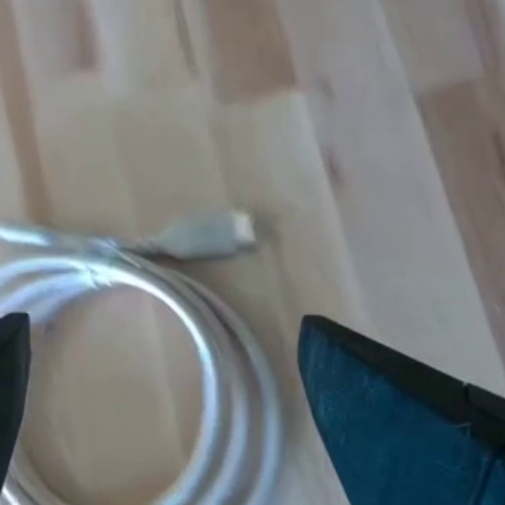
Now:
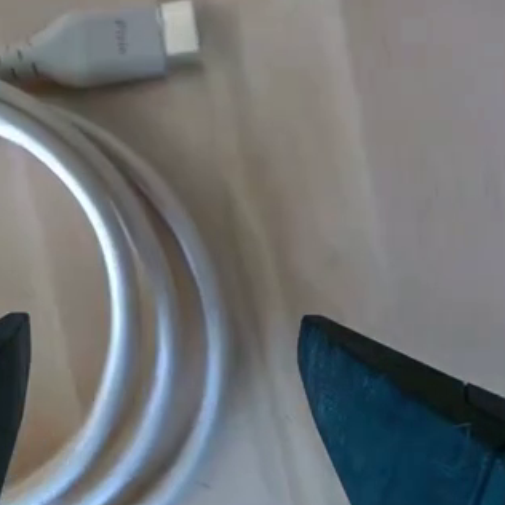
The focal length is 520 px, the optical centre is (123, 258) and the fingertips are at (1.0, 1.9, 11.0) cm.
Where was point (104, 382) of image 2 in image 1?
[202, 439]
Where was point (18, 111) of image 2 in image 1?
[153, 275]
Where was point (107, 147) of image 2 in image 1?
[204, 295]
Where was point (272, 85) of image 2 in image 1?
[301, 259]
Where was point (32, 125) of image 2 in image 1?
[159, 282]
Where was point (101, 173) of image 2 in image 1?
[200, 310]
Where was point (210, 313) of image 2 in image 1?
[269, 402]
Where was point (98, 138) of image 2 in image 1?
[198, 290]
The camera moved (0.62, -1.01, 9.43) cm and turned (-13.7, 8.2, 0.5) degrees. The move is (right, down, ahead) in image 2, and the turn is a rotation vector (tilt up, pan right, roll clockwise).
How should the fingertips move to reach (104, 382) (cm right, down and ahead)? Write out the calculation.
Match in image 1: (202, 439)
Lens distortion: small
Without the rotation = (202, 439) rotated by (13.7, -8.2, -0.5) degrees = (126, 306)
Shift in y = 306 - 382 = -76 px
Pixels from centre = 306 - 258 = 48 px
Depth = (focal length * move down - pixels from centre * move ahead) / shift = (520 * (-1.01) - 48 * 9.43) / (-76) = (-525.2 - 452.64) / (-76) = -977.84 / (-76) = 12.9 cm
Right of the camera = (x - centre x) * depth / focal length = (104 - 123) * 12.9 / 520 = -0.5 cm
Down from the camera = (y - centre y) * depth / focal length = (382 - 258) * 12.9 / 520 = 3.1 cm
Offset = (right, down, depth) - fingertips = (-0.5, 3.1, 12.9) - (1.0, 1.9, 11.0) = (-1.5, 1.2, 1.9) cm
Would the fingertips close on that exact spot? maybe
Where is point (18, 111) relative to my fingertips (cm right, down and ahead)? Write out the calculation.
Match in image 1: (153, 275)
Lens distortion: small
Without the rotation = (153, 275) rotated by (13.7, -8.2, -0.5) degrees = (78, 149)
Shift in x = 78 - 18 = 60 px
Pixels from centre = 78 - 123 = -45 px
Depth = (focal length * move right - pixels from centre * move ahead) / shift = (520 * 0.62 - (-45) * 9.43) / 60 = (322.4 - (-424.35)) / 60 = 746.75 / 60 = 12.4 cm
Right of the camera = (x - centre x) * depth / focal length = (18 - 123) * 12.4 / 520 = -2.5 cm
Down from the camera = (y - centre y) * depth / focal length = (111 - 258) * 12.4 / 520 = -3.5 cm
Offset = (right, down, depth) - fingertips = (-2.5, -3.5, 12.4) - (1.0, 1.9, 11.0) = (-3.5, -5.4, 1.4) cm
Would the fingertips close on that exact spot? no
